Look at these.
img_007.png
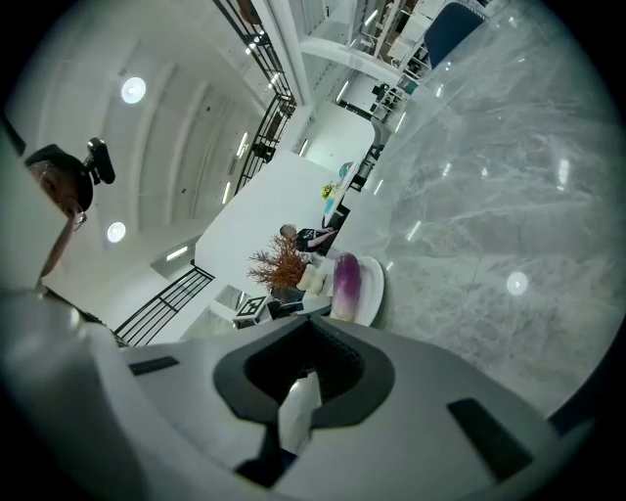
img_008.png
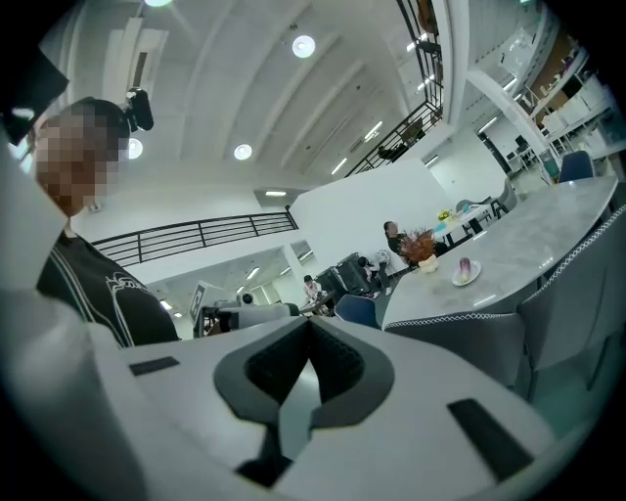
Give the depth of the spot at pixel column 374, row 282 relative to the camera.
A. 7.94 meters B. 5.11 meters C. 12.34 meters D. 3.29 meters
D

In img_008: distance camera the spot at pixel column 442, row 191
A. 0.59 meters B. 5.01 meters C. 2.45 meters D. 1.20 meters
C

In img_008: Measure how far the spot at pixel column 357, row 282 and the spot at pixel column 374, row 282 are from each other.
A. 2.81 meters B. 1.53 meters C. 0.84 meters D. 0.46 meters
D

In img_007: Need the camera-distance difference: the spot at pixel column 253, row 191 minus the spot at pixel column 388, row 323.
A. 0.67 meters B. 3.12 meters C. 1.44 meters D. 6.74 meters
B

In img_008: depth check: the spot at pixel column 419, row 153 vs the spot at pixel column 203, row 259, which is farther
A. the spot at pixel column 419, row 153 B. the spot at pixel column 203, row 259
A

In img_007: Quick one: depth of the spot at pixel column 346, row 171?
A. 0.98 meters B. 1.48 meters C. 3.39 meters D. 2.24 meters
B

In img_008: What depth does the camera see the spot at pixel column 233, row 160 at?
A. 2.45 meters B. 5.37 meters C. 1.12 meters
B

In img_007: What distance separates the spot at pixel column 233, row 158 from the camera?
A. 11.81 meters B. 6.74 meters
B

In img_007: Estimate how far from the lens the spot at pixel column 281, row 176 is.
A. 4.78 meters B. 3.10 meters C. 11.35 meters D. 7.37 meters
B

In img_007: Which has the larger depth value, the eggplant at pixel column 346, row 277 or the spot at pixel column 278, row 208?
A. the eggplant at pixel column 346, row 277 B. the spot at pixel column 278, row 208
B

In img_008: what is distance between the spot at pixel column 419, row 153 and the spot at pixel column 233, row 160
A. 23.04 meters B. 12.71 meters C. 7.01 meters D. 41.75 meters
C

